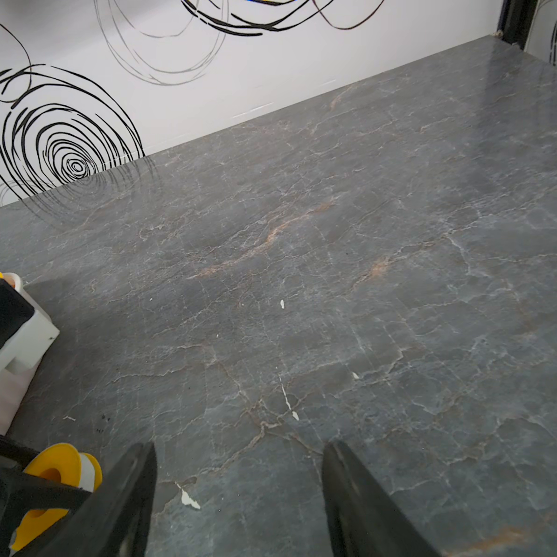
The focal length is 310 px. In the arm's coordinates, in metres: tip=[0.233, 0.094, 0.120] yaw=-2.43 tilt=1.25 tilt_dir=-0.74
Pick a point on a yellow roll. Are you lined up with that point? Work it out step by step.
Yellow roll: pixel (71, 467)
Spot straight below the gripper: (311, 523)
Error right in the picture ≈ -0.154 m
Error up in the picture ≈ 0.031 m
Picture right, in the arm's axes = (cos(yaw), sin(yaw)) = (cos(-2.43), sin(-2.43)) = (-0.757, -0.653)
Picture up, in the arm's axes = (-sin(yaw), cos(yaw)) = (0.653, -0.757)
Move = error right * picture right + error up * picture up = -0.154 * (-0.757, -0.653) + 0.031 * (0.653, -0.757) = (0.137, 0.077) m
New position = tip + move = (0.233, 0.094) + (0.137, 0.077) = (0.370, 0.171) m
Length of the move = sqrt(0.137^2 + 0.077^2) = 0.157 m
Lined up (within 0.02 m)? 0.157 >= 0.02, so no
